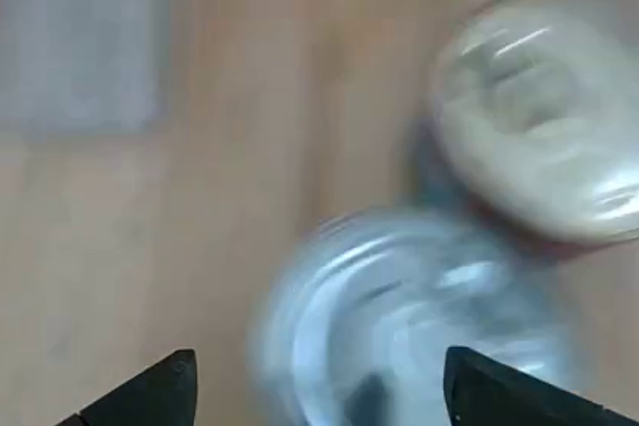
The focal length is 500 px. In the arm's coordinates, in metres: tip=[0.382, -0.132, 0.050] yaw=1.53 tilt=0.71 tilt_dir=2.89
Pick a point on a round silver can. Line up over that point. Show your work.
Round silver can: at (402, 287)
Spot straight below the gripper: (297, 380)
Error right in the picture ≈ 0.030 m
Error up in the picture ≈ 0.026 m
Picture right, in the arm's axes = (cos(yaw), sin(yaw)) = (cos(1.53), sin(1.53)) = (0.041, 0.999)
Picture up, in the arm's axes = (-sin(yaw), cos(yaw)) = (-0.999, 0.041)
Move = error right × picture right + error up × picture up = 0.030 × (0.041, 0.999) + 0.026 × (-0.999, 0.041) = (-0.025, 0.031) m
Target = tip + move = (0.382, -0.132) + (-0.025, 0.031) = (0.357, -0.101) m
Length of the move = √((-0.025)² + 0.031²) = 0.040 m
Lined up already (within 0.02 m)? 0.040 ≥ 0.02, so no
